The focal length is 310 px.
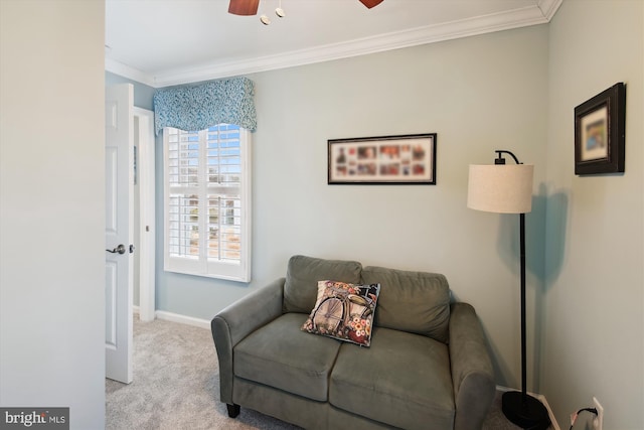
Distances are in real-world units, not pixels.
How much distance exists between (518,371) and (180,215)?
3.24m

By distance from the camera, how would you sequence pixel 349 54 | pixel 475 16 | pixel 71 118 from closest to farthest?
pixel 71 118 < pixel 475 16 < pixel 349 54

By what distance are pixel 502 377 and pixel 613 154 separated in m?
1.72

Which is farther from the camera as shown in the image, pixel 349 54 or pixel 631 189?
pixel 349 54

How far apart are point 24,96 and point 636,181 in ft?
7.93

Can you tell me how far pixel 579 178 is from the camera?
1.64 meters

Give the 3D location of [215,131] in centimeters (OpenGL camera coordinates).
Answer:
(-104, 82, -308)

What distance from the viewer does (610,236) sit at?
1.35m

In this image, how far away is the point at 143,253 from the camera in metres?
3.34

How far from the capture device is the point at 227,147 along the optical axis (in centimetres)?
303

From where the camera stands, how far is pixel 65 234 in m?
1.46

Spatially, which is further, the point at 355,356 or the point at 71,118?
the point at 355,356

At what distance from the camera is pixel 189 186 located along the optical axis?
324cm

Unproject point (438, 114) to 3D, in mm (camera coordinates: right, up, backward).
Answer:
(862, 747, -2336)

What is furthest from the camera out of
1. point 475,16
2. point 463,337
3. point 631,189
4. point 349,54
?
point 349,54

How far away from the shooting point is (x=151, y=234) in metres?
3.37

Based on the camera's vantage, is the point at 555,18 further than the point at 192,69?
No

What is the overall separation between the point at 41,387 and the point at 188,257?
191 cm

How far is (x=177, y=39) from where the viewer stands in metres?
2.54

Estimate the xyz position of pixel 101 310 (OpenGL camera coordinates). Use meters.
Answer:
(-1.14, -0.49, -1.62)

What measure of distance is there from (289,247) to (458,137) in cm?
165

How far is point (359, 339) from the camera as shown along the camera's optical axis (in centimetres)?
194

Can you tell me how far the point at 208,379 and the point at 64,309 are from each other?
1252mm
